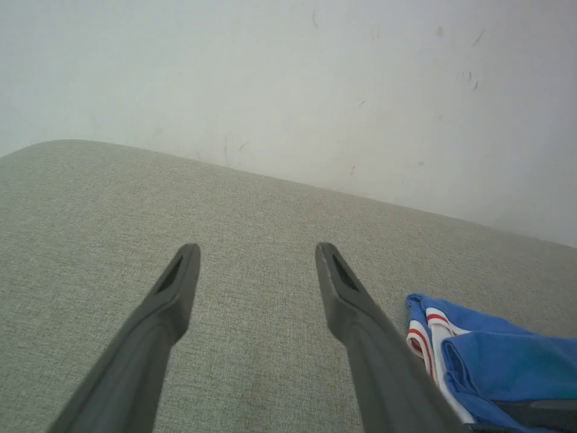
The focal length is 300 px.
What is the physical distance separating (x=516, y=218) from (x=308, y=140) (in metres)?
0.486

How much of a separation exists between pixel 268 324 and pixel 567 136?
0.671 meters

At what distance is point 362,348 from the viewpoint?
69mm

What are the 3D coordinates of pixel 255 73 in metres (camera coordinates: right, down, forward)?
(-0.059, -0.256, 0.523)

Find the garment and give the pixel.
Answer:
[516, 361]

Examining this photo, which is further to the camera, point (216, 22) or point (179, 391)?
point (216, 22)

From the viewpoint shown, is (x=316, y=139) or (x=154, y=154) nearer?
(x=154, y=154)

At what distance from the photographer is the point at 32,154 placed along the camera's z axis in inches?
15.67

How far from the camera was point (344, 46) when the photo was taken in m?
0.495

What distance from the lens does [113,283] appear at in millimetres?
229

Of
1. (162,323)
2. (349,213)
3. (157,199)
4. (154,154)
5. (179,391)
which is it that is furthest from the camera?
(154,154)

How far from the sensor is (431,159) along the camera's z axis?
599 mm

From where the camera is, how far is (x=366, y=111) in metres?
0.554

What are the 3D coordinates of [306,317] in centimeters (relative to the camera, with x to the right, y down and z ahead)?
(1.4, 8.1, 24.4)

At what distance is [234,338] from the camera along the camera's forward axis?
0.215 metres

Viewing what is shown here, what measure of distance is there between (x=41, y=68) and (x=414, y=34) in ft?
2.251

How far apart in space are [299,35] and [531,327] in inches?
19.66

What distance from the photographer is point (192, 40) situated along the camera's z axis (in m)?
0.496
